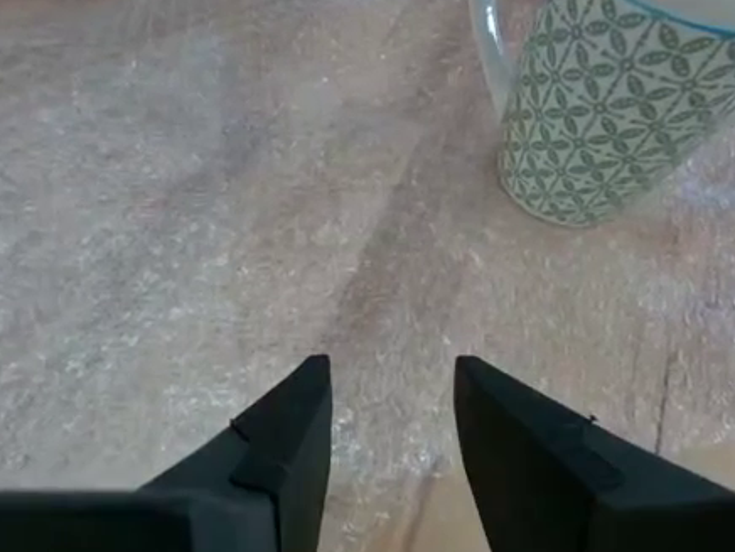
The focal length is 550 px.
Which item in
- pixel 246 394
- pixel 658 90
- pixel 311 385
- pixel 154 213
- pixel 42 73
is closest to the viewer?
pixel 311 385

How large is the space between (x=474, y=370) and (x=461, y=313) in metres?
0.134

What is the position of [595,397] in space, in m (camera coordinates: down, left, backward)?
(0.048, -0.090, -0.218)

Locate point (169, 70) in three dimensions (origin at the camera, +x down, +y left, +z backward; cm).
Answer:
(-10.8, 10.4, -28.4)

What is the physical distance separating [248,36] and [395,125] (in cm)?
10.0

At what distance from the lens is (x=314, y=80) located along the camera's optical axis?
0.949 ft

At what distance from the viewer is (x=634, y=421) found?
0.704ft

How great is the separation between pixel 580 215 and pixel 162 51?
228 mm

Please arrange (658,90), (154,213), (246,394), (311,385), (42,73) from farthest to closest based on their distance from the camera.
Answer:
1. (42,73)
2. (154,213)
3. (246,394)
4. (658,90)
5. (311,385)

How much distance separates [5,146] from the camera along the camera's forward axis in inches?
9.82

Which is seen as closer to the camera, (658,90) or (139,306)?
(658,90)

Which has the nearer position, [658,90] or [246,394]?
[658,90]

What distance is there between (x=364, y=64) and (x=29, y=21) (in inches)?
7.27

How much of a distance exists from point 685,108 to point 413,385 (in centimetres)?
13.2

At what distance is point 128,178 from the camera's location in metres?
0.247

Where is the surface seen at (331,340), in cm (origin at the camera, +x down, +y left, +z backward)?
(2.6, 1.5, -21.8)

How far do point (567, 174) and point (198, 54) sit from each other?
0.654 ft

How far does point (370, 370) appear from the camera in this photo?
0.213 metres

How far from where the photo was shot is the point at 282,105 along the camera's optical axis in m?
0.278

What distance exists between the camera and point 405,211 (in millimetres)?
253

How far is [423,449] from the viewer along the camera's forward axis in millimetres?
200

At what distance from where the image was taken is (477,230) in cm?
25.1

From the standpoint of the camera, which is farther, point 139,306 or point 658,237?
point 658,237
